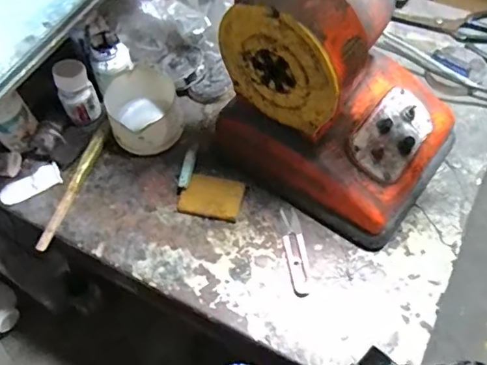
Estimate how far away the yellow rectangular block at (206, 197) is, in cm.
55.7
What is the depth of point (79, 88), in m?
0.58
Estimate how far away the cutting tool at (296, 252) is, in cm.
52.4
